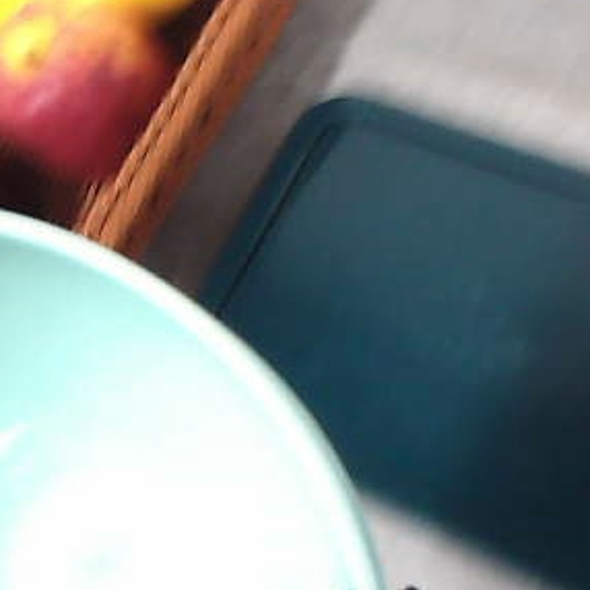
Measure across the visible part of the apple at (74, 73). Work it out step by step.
True size ≈ 6.6 cm
Opposite edges: (23, 153), (114, 11)
Size in the image = √((114 − 23)² + (153 − 11)²) = 169 px
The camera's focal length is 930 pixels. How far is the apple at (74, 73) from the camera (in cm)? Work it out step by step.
Distance from the camera = focal length × true size / size in the image = 930 × 6.6 / 169 = 36.3 cm
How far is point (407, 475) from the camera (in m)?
0.351
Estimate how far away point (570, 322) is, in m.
0.357
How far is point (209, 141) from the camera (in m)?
0.414
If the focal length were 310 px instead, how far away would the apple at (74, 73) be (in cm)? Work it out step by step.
Distance from the camera = focal length × true size / size in the image = 310 × 6.6 / 169 = 12.1 cm
